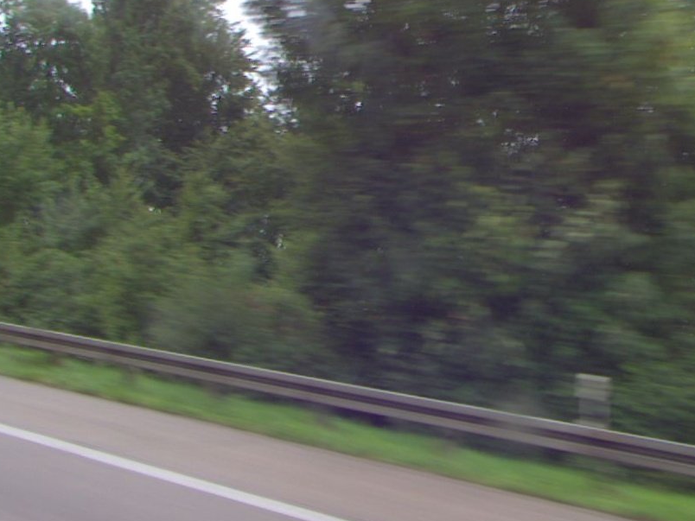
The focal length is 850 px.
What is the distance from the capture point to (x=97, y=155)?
1690 inches

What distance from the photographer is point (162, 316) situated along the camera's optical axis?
20942mm

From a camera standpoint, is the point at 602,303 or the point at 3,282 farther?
the point at 3,282

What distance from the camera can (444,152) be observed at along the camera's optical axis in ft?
55.2

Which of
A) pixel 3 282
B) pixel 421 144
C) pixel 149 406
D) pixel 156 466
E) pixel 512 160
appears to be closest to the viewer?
pixel 156 466

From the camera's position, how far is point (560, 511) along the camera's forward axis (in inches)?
315

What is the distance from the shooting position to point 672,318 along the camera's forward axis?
13016 mm

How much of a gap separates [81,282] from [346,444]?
12.6m

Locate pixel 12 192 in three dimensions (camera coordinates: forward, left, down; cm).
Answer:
(2804, 1047, -202)

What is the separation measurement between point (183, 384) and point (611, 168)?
809 centimetres

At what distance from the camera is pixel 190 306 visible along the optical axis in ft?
55.5

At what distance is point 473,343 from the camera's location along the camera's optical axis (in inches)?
533

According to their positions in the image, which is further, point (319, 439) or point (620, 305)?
point (620, 305)

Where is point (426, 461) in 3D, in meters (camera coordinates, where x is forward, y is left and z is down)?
(9.75, -0.92, 2.26)

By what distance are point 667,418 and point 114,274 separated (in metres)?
12.8

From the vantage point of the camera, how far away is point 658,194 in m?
14.2

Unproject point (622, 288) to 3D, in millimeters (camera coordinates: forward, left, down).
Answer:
(12320, -4066, 389)

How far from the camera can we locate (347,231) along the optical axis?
15.0 meters

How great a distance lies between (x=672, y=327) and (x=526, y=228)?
285cm

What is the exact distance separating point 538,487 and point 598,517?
1.06 metres

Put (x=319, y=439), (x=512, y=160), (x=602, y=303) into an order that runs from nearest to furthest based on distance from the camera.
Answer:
(x=319, y=439), (x=602, y=303), (x=512, y=160)

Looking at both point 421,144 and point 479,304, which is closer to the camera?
point 479,304

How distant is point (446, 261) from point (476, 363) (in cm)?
164
